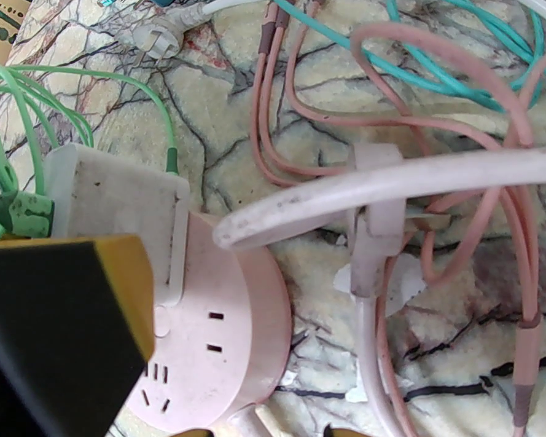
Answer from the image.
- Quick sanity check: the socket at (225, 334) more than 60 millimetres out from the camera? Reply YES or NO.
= YES
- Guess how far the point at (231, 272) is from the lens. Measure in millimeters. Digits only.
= 150
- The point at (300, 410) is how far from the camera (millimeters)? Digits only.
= 158
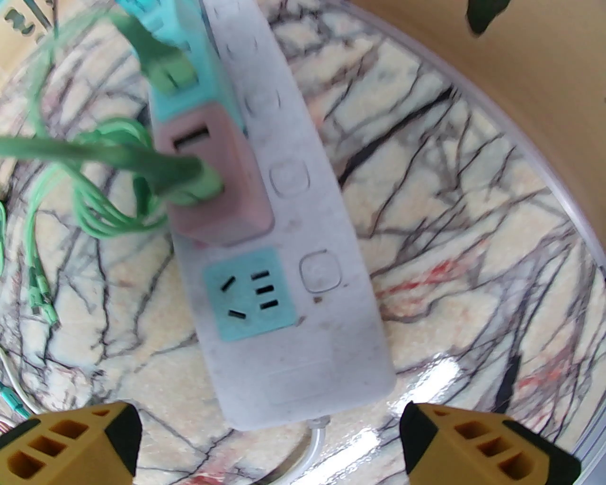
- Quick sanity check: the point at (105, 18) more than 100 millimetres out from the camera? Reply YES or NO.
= YES
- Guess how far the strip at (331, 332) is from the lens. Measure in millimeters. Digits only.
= 124
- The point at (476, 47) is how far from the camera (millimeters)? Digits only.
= 155
